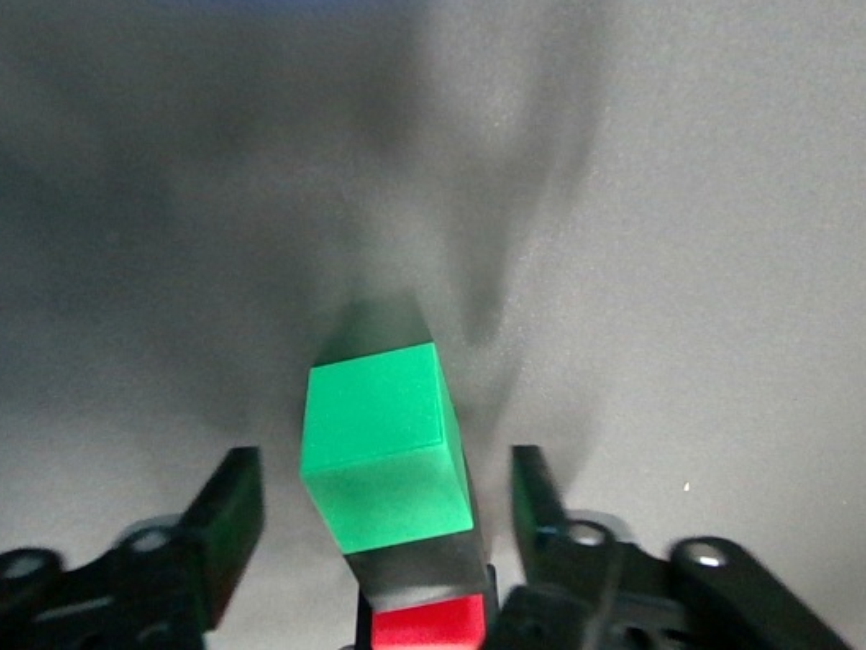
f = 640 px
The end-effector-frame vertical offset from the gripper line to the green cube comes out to 2 centimetres up.
